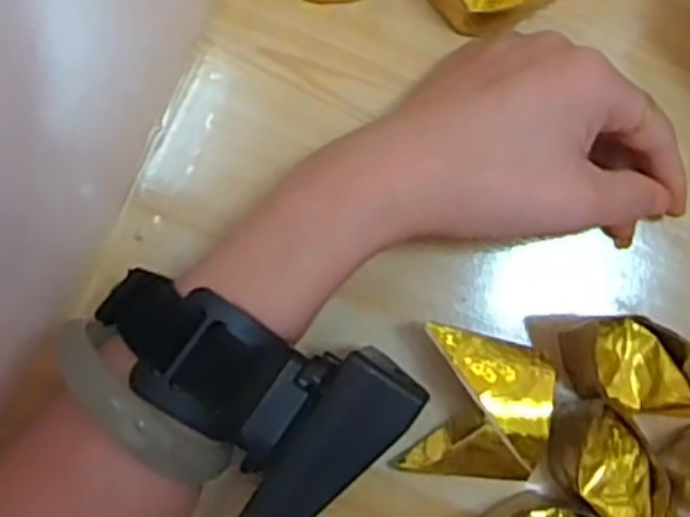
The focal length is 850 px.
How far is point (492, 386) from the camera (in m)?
0.29
